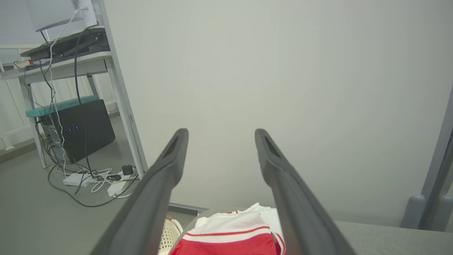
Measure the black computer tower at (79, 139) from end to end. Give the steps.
Real span ≈ 44.6 cm
Edges: (69, 107), (85, 157)
Span in the image = √((85 - 69)² + (157 - 107)²) = 52 px
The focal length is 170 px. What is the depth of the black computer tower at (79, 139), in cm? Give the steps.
Depth = focal length × real span / span in the image = 170 × 44.6 / 52 = 145.8 cm
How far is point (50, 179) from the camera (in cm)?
125.1
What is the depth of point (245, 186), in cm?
66.9
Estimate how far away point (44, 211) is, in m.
0.940
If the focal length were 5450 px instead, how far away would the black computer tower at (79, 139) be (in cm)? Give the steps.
Depth = focal length × real span / span in the image = 5450 × 44.6 / 52 = 4674.4 cm
